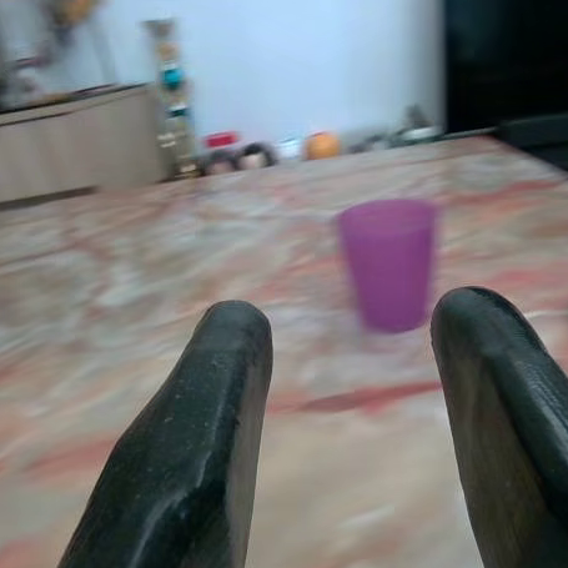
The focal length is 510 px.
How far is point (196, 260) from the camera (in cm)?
56.8
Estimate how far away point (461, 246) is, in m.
0.484
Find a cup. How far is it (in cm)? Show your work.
Pixel: (388, 262)
Edge pixels: (346, 265), (433, 265)
Size in the image = 433 - 346 = 87 px
Real size ≈ 6.1 cm
Distance from the camera = focal length * real size / size in the image = 510 * 6.1 / 87 = 35.8 cm
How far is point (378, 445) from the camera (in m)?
0.268
